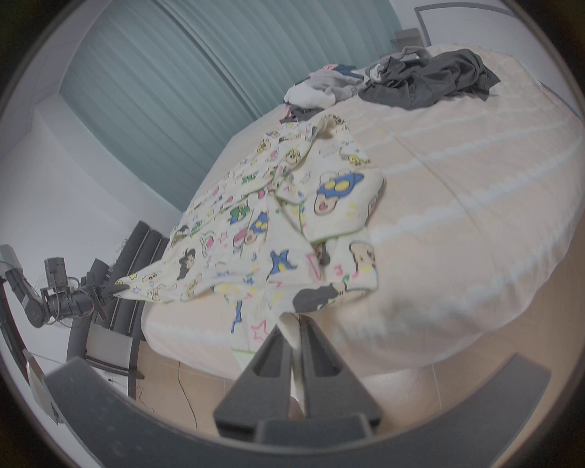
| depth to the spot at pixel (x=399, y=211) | 134 mm |
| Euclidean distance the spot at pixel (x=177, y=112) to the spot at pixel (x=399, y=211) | 1945 mm |
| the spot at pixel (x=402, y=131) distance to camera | 192 mm |
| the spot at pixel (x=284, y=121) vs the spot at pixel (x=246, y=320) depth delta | 335 mm |
